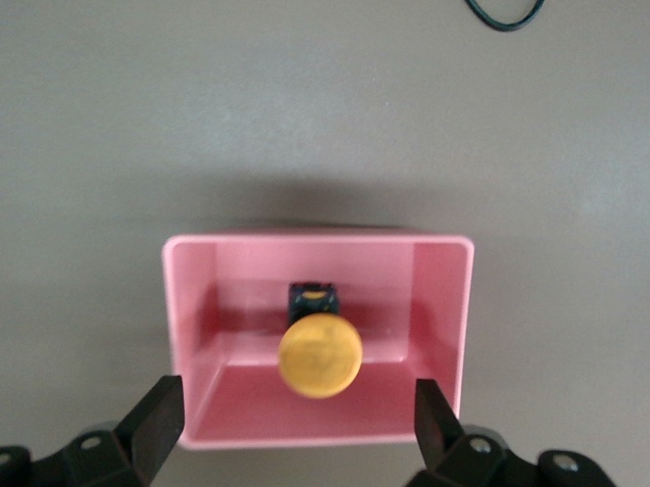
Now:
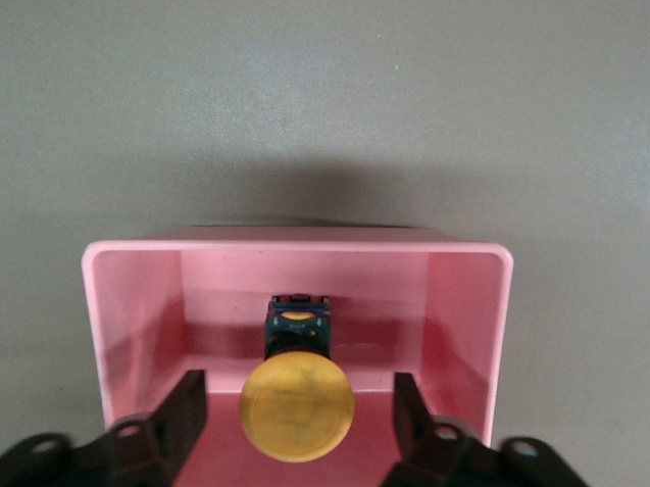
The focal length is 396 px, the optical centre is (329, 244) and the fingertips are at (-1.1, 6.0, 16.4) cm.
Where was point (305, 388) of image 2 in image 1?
[327, 340]
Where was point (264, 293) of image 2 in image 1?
[282, 281]
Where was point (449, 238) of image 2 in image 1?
[428, 232]
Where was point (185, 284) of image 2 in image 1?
[218, 274]
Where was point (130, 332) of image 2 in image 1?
[189, 308]
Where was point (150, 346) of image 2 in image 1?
[198, 322]
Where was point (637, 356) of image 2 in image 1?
[578, 330]
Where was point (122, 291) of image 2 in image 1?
[186, 276]
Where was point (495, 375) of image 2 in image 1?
[462, 344]
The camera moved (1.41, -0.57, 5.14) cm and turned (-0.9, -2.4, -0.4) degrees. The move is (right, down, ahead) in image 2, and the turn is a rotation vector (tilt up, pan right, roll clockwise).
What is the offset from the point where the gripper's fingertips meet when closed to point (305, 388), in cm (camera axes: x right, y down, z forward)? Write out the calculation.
Match in image 1: (327, 340)
Lens distortion: small
Corrected for the turn = (327, 340) rotated by (0.9, 2.4, 0.4) degrees = (343, 334)
Shift in y = 334 - 388 = -54 px
Pixels from centre = 334 - 244 = 90 px
Depth = (focal length × move down - pixels from centre × move ahead) / shift = (396 × (-0.57) - 90 × 5.14) / (-54) = (-225.72 - 462.6) / (-54) = -688.32 / (-54) = 12.7 cm
Right of the camera = (x - centre x) × depth / focal length = (305 - 329) × 12.7 / 396 = -0.8 cm
Down from the camera = (y - centre y) × depth / focal length = (388 - 244) × 12.7 / 396 = 4.6 cm
From the fingertips = (right, down, depth) - fingertips = (-0.8, 4.6, 12.7) - (-1.1, 6.0, 16.4) = (0.3, -1.4, -3.7) cm
Is that point where the fingertips would close? maybe
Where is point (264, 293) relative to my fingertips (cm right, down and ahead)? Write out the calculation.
Match in image 1: (282, 281)
Lens distortion: small
Corrected for the turn = (282, 281) rotated by (0.9, 2.4, 0.4) degrees = (299, 274)
Shift in x = 299 - 264 = 35 px
Pixels from centre = 299 - 329 = -30 px
Depth = (focal length × move right - pixels from centre × move ahead) / shift = (396 × 1.41 - (-30) × 5.14) / 35 = (558.36 - (-154.2)) / 35 = 712.56 / 35 = 20.4 cm
Right of the camera = (x - centre x) × depth / focal length = (264 - 329) × 20.4 / 396 = -3.3 cm
Down from the camera = (y - centre y) × depth / focal length = (293 - 244) × 20.4 / 396 = 2.5 cm
From the fingertips = (right, down, depth) - fingertips = (-3.3, 2.5, 20.4) - (-1.1, 6.0, 16.4) = (-2.2, -3.5, 4.0) cm
Is that point where the fingertips would close? no
